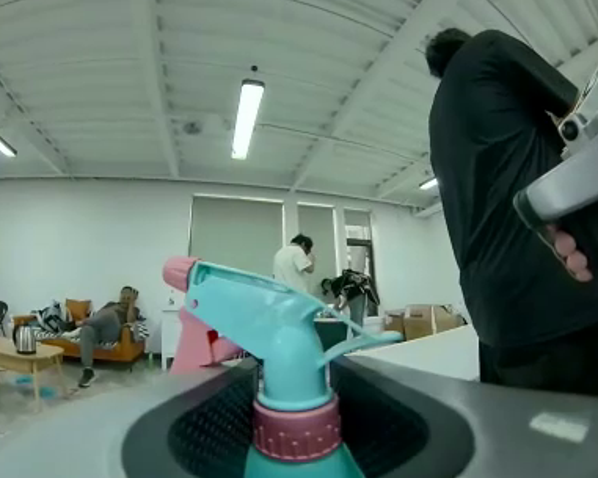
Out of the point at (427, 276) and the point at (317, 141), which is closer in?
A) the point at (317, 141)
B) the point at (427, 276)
A)
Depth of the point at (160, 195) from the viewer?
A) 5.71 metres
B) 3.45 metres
B)
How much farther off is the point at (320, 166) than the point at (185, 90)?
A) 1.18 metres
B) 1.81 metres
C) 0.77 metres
B)
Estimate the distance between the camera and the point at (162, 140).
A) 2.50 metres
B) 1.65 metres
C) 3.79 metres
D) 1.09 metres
A)
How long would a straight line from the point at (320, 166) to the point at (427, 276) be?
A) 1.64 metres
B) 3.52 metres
B)
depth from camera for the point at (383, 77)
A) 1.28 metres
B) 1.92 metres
B)
